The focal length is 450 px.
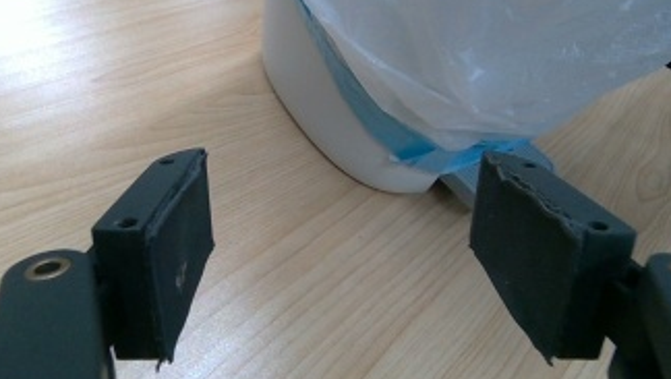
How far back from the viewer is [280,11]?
25.7cm

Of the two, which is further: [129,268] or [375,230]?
[375,230]

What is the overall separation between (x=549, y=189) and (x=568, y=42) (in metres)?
0.10

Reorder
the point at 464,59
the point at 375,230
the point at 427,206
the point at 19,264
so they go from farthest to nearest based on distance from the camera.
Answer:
the point at 427,206 > the point at 375,230 > the point at 464,59 > the point at 19,264

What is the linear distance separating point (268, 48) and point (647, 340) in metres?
0.27

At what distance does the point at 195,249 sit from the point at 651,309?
83mm

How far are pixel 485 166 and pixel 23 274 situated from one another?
9.4 centimetres

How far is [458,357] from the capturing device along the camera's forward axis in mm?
215

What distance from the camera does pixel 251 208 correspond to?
241 millimetres

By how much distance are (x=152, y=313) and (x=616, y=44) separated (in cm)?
17.5

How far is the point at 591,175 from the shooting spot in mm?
328

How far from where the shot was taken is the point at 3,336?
5.7 centimetres

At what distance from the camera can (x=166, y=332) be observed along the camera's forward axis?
0.08 metres

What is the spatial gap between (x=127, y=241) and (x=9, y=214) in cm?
18.0

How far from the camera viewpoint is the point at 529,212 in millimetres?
88

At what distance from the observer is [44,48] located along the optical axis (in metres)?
0.28

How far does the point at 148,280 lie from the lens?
0.07 m

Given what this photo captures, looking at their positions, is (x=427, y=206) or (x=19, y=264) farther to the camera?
(x=427, y=206)

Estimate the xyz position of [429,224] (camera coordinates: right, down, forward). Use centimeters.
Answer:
(5.4, 2.0, 26.2)

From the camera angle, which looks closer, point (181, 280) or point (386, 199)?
point (181, 280)

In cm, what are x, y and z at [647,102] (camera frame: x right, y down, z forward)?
(28.2, -7.9, 41.7)

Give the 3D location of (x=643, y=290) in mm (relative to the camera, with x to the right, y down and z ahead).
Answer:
(47, 16, 71)

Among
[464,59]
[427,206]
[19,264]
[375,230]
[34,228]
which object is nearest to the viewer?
[19,264]
